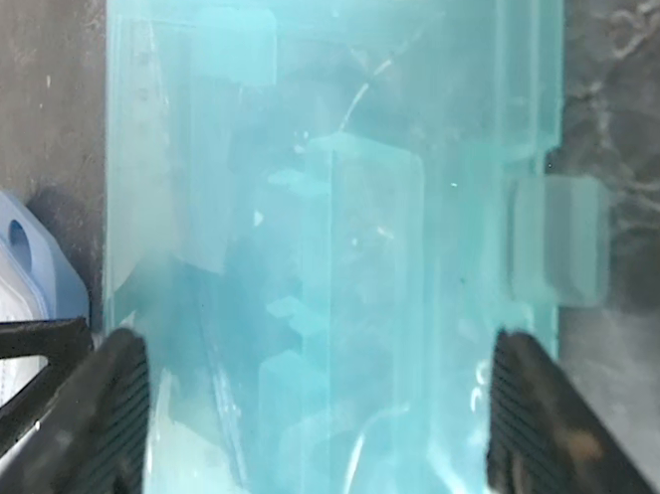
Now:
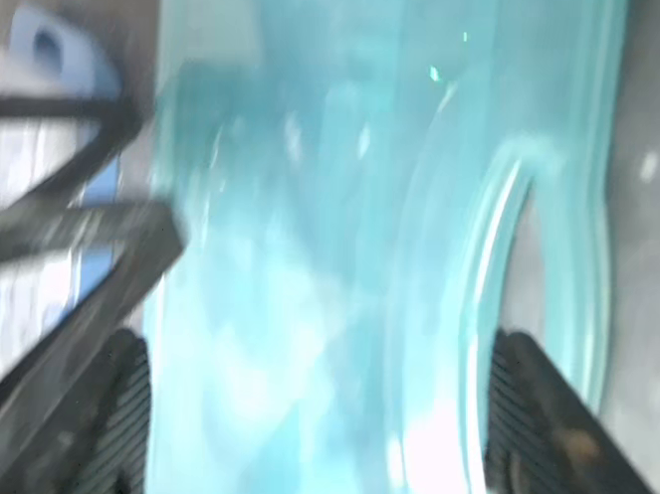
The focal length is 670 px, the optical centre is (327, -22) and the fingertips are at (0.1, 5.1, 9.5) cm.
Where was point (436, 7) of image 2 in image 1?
[365, 280]
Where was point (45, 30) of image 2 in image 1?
[16, 221]
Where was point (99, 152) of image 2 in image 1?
[46, 391]
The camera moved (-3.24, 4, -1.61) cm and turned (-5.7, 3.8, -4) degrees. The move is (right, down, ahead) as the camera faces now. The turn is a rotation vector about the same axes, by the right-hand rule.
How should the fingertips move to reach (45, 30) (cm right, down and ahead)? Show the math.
In image 1: (16, 221)
Lens distortion: small, but non-square pixels can throw off triangulation
Estimated depth: about 32.3 cm
Right of the camera: about -13.6 cm
Down from the camera: about 2.3 cm
Offset = (right, down, depth) - fingertips = (-13.6, 2.3, 32.3) - (0.1, 5.1, 9.5) = (-13.7, -2.8, 22.8) cm
Between the fingers? no
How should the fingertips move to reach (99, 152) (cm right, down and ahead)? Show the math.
In image 1: (46, 391)
Lens distortion: small, but non-square pixels can throw off triangulation
Estimated depth: about 24.6 cm
Right of the camera: about -8.4 cm
Down from the camera: about 6.0 cm
Offset = (right, down, depth) - fingertips = (-8.4, 6.0, 24.6) - (0.1, 5.1, 9.5) = (-8.5, 0.9, 15.1) cm
Between the fingers? no
